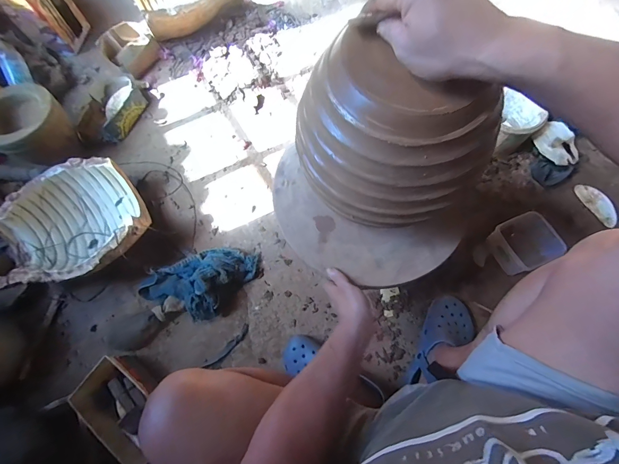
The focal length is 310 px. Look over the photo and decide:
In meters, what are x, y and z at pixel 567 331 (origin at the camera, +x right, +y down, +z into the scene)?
(0.335, 0.129, 0.405)

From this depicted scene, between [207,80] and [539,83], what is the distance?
42.46 inches

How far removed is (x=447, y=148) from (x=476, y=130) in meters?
0.039

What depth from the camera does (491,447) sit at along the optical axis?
23.9 centimetres

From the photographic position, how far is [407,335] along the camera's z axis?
79.7 centimetres

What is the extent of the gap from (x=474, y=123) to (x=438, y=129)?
0.040 meters

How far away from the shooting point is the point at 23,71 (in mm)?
992

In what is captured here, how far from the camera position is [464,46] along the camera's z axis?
265 millimetres

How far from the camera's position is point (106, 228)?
0.918 metres

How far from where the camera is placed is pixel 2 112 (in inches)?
35.07

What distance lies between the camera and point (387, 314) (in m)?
0.812

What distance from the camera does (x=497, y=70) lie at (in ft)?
0.868

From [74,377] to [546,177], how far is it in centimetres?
139.0

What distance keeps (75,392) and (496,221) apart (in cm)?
113.8

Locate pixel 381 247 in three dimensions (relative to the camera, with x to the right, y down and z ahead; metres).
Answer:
(0.139, 0.029, 0.602)

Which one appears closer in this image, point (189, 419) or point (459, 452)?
point (459, 452)

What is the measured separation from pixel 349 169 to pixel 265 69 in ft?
2.894

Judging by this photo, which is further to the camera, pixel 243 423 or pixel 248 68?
pixel 248 68

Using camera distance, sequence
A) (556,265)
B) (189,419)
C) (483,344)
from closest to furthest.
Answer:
(189,419)
(556,265)
(483,344)

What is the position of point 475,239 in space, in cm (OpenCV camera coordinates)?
(45.7, 2.1, 85.8)

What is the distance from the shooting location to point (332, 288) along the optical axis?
0.572 metres

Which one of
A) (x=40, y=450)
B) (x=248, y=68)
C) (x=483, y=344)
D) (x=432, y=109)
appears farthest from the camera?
(x=248, y=68)

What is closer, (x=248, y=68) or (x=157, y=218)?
(x=157, y=218)
